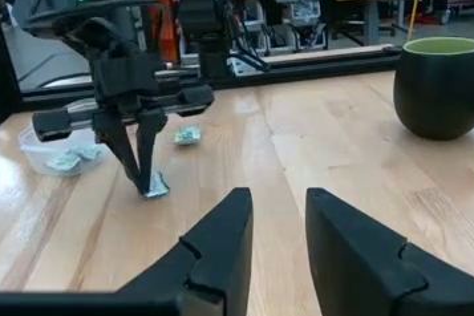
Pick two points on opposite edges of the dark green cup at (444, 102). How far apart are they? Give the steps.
Real size ≈ 12.3 cm
Opposite edges: (440, 140), (451, 37)
Size in the image = √((451 − 440)² + (140 − 37)²) = 104 px
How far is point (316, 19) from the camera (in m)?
2.43
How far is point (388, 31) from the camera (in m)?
3.67
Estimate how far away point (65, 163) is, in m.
0.51
